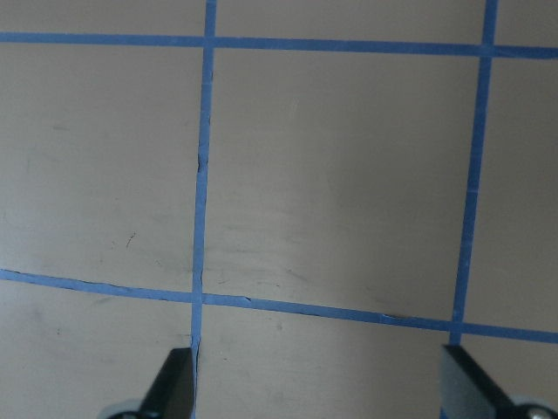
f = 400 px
Question: how far the point at (464,396) from the point at (460,99)
Give it in centimetres.
Answer: approximately 28.0 cm

Question: How much distance lies between the point at (107,202) and the point at (181,85), point to point? Give it in centimetres.
Answer: approximately 13.4 cm

Question: Depth reading at the point at (464,396)? Give it in centimetres.
Answer: approximately 12.5 cm

Question: Depth reading at the point at (460,99)? Give it in centimetres.
Answer: approximately 34.1 cm

